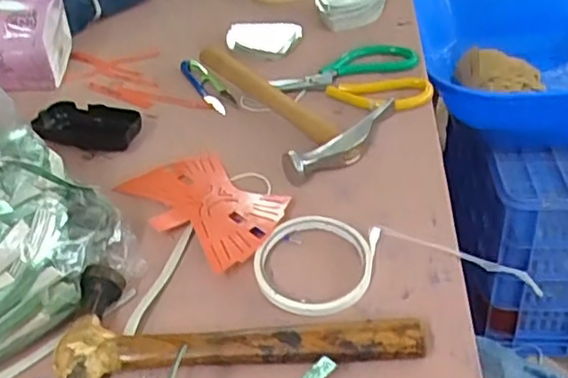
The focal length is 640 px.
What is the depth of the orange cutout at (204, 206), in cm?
55.3
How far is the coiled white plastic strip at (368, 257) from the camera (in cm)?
47.4
